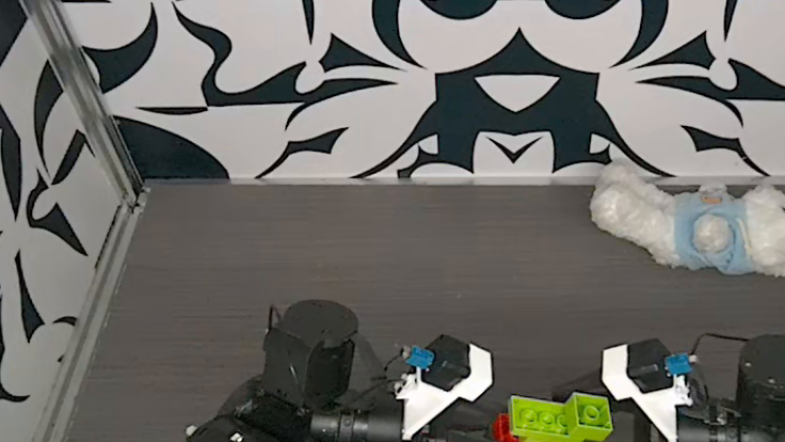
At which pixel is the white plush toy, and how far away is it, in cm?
(709, 229), 101.2 cm
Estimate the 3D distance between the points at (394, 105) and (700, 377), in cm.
70.3
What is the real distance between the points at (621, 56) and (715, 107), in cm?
17.0
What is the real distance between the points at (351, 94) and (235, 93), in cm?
16.5
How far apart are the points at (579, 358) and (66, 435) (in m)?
0.694
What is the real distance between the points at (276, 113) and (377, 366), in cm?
67.0
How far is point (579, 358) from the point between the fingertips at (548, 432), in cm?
10.2
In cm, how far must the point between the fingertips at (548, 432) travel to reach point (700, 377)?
14.5
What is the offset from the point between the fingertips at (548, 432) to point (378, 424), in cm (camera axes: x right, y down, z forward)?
-13.9, -1.8, -5.5
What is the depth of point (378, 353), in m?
0.615
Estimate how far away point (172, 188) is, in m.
1.251
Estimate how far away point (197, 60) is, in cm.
110.8
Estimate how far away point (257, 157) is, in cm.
123.2
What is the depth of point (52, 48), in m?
1.044
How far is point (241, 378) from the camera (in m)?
0.607
